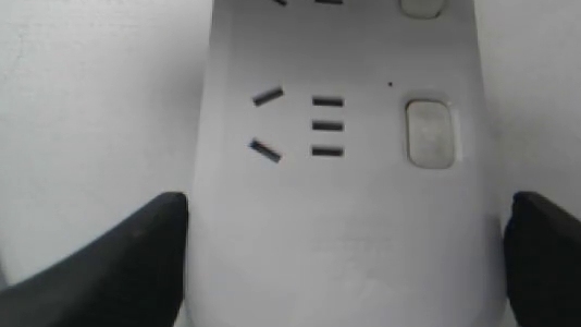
The alignment correction needed for the power strip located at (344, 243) in the gripper's frame is 0.2 cm to the left and 0.9 cm up.
